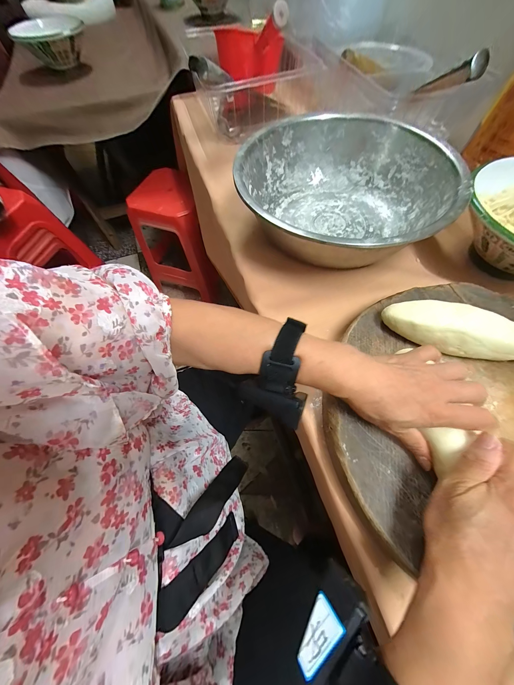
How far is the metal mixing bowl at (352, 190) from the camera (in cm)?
39.6
